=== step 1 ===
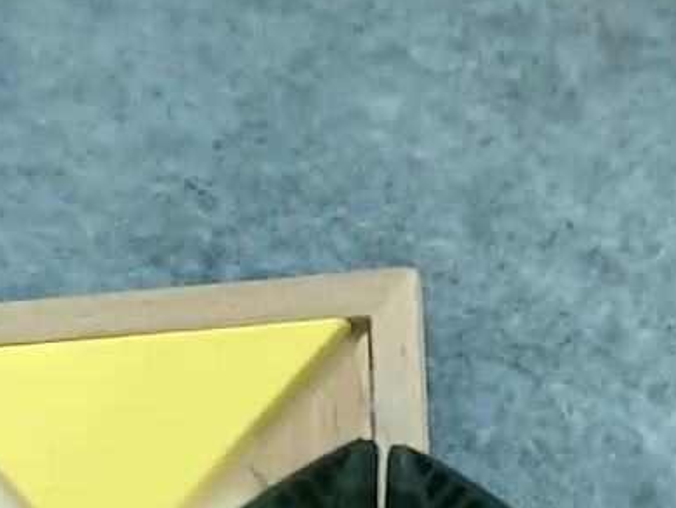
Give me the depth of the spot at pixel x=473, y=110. 170 millimeters, roughly.
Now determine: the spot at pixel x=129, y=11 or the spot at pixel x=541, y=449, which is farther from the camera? The spot at pixel x=129, y=11 is the more distant one.
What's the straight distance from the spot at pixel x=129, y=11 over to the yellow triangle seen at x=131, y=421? approx 100 millimeters
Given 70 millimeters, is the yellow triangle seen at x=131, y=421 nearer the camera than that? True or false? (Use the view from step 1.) False
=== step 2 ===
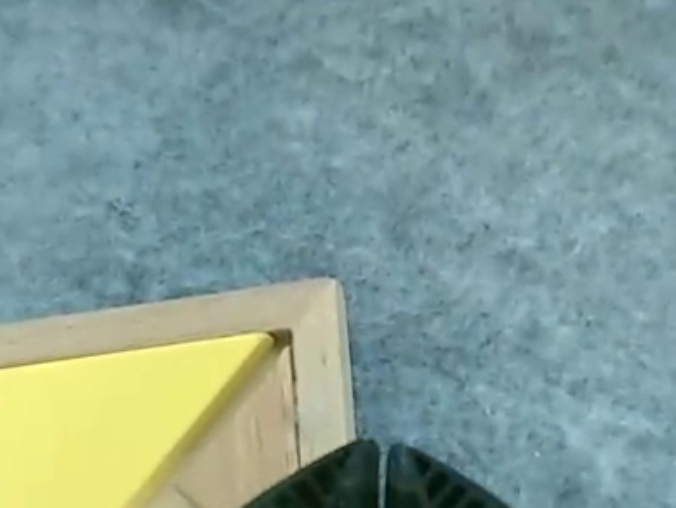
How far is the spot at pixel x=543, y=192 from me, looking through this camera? 159 millimeters, roughly.
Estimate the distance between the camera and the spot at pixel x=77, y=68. 196 millimeters from the camera.
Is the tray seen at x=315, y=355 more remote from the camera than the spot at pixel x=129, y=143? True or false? False
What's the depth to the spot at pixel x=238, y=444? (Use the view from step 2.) It's roughly 149 millimeters from the lens.
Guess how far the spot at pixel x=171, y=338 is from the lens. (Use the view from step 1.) I'd say 162 millimeters.
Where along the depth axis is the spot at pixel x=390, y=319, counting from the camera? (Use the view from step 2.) Around 159 millimeters.
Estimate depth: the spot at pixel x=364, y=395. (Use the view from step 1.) Estimated at 148 millimeters.
